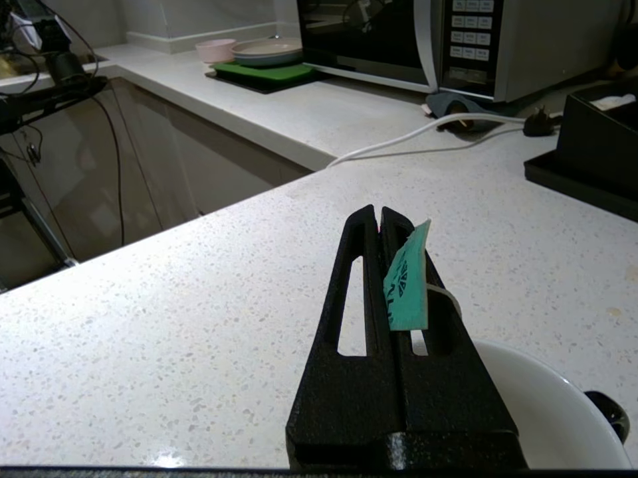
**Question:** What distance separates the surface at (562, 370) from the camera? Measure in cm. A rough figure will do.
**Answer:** 26

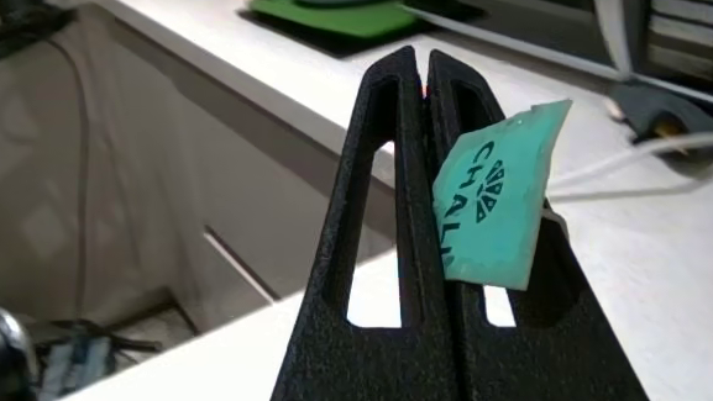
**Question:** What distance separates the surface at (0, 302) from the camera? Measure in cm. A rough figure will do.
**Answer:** 166

